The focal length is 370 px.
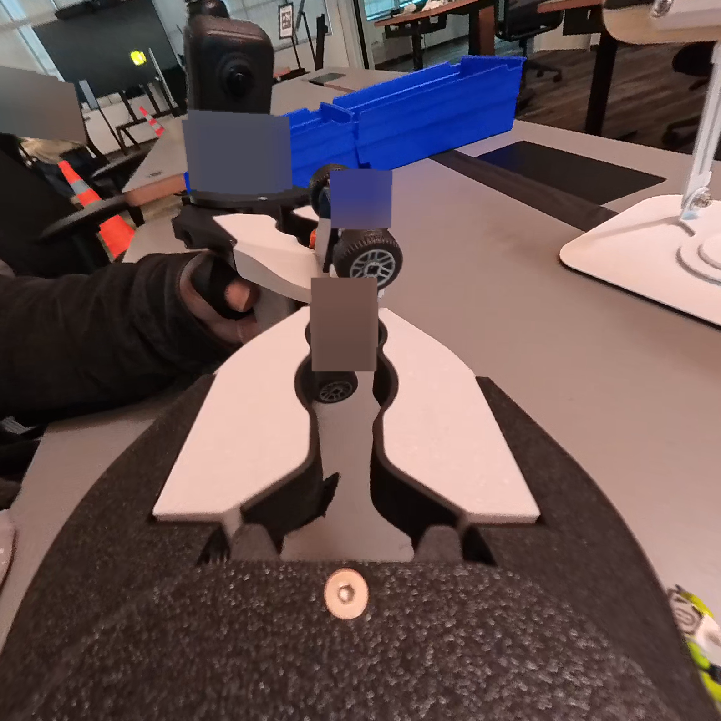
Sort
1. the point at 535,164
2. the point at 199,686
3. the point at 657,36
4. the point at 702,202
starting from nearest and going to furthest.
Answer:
the point at 199,686
the point at 657,36
the point at 702,202
the point at 535,164

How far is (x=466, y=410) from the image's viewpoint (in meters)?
0.09

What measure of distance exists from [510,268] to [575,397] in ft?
0.52

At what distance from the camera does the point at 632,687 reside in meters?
0.05

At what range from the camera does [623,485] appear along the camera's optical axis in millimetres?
205

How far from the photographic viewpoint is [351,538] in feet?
0.70

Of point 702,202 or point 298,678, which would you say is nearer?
point 298,678

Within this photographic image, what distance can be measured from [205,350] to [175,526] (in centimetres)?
24.8

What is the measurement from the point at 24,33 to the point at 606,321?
24.692 ft

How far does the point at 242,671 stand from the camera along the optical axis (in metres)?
0.04

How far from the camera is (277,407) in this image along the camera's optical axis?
85 mm

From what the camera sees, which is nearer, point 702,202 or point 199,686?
point 199,686

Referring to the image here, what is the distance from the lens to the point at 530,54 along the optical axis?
457.0 centimetres

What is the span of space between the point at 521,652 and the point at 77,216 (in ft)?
3.28

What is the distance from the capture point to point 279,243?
15.1 cm

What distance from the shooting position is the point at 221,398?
8.7cm

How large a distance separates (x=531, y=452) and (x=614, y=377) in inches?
8.64

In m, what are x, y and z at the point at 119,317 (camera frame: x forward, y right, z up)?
(0.284, -0.193, 0.036)

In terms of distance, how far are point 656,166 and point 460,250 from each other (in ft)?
0.89

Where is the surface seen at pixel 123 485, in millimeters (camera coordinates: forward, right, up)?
(68, -44, -23)

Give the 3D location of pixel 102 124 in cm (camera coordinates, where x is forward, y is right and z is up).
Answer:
(453.6, -344.1, 315.6)

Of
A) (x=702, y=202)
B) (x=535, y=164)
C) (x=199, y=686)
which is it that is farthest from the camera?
(x=535, y=164)
